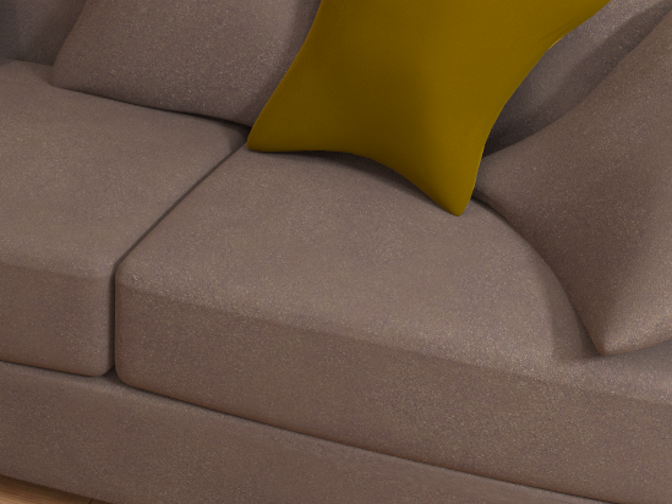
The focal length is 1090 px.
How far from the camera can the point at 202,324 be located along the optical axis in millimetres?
1767

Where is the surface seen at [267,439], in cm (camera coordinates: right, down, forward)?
(-12, 32, 184)

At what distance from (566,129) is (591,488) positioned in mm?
640

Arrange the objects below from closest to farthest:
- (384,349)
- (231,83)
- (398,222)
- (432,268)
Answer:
1. (384,349)
2. (432,268)
3. (398,222)
4. (231,83)

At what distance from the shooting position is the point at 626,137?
1.79 m

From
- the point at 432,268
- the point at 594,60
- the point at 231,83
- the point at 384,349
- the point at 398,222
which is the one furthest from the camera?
the point at 231,83

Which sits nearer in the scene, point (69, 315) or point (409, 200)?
point (69, 315)

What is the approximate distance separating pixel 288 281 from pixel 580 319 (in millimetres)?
468

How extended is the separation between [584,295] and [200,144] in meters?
0.94

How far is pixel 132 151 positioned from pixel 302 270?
58 centimetres

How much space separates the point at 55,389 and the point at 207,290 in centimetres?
37

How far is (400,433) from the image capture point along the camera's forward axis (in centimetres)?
175

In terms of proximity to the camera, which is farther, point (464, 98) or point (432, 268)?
point (464, 98)

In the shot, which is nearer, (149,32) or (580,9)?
(580,9)

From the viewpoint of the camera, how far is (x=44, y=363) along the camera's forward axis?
1.89 m

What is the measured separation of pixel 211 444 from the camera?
1.87 metres

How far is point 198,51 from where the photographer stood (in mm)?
2345

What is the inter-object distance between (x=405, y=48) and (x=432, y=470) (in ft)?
2.51

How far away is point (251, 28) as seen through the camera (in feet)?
7.55

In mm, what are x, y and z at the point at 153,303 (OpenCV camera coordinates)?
(-300, 85, 1780)

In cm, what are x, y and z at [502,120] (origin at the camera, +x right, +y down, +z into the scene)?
(34, -27, 221)

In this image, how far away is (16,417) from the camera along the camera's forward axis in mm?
1956

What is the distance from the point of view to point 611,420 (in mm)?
1653
